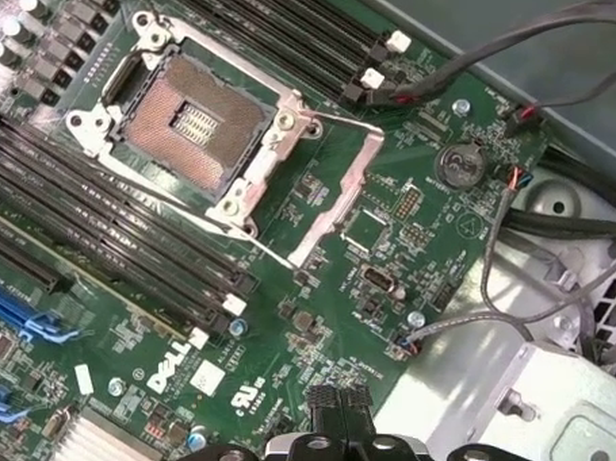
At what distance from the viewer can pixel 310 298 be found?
0.808 ft

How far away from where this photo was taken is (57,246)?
238mm

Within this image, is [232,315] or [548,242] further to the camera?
[548,242]

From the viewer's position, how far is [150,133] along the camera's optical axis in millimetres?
247

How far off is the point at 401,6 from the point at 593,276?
164 mm

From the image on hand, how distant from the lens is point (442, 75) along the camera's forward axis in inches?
7.56

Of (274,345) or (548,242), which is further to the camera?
(548,242)

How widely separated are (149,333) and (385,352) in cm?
10.9

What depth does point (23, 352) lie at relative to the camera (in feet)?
0.801

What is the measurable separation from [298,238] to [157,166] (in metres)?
0.073

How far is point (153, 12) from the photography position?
0.798ft

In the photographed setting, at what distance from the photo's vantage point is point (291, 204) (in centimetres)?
24.8

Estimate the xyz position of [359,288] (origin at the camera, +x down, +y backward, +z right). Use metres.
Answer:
(0.027, -0.247, 0.024)

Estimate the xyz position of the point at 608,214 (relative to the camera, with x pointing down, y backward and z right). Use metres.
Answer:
(-0.008, -0.267, 0.152)

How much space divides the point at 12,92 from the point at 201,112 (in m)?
0.088

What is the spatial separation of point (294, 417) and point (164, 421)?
0.197 feet

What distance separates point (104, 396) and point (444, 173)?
7.36 inches

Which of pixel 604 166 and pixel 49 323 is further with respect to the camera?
pixel 604 166

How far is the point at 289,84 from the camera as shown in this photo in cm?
25.0

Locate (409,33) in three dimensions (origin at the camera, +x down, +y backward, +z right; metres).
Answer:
(-0.092, -0.250, 0.047)

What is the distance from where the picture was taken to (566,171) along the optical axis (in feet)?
0.864
